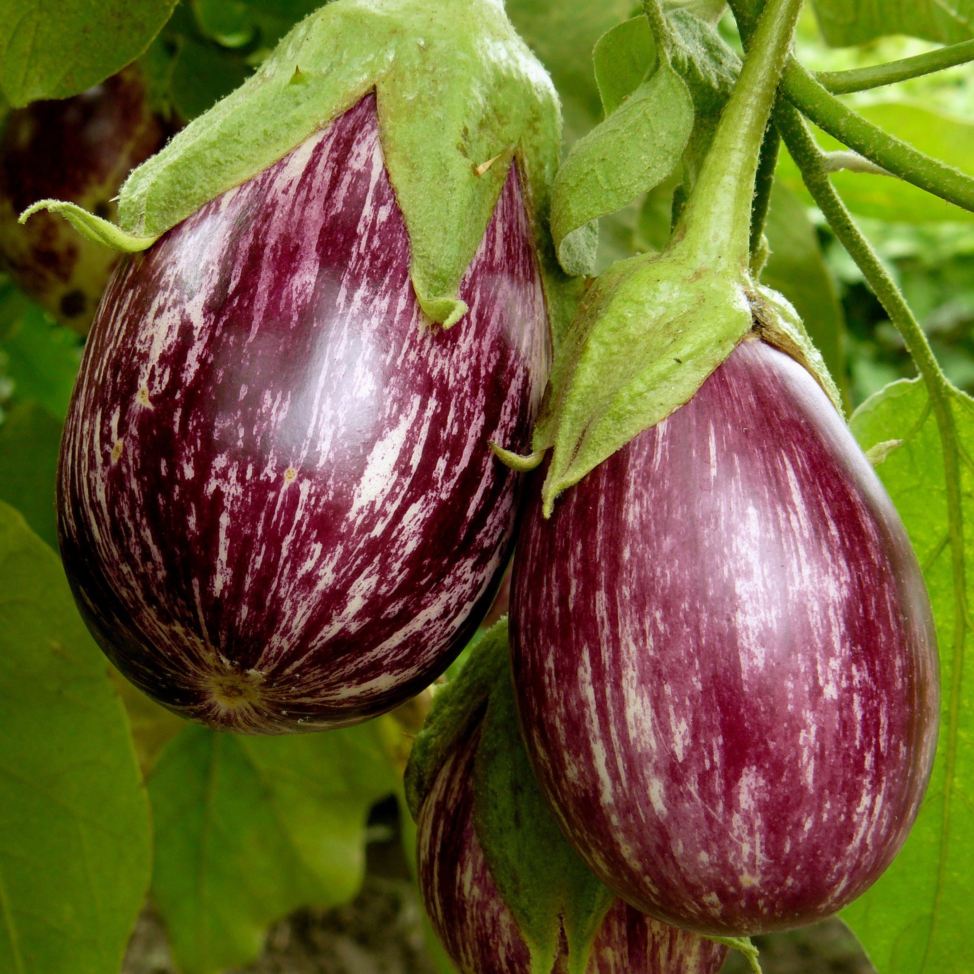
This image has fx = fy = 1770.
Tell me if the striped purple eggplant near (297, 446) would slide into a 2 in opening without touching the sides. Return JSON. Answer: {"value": false}
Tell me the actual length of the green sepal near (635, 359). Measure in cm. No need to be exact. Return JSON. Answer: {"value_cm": 6}
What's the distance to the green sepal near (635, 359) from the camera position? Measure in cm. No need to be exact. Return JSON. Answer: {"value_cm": 35}
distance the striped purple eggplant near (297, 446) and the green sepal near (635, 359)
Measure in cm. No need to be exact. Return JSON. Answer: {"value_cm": 7}
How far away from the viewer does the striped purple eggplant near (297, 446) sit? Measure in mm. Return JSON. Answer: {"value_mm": 337}
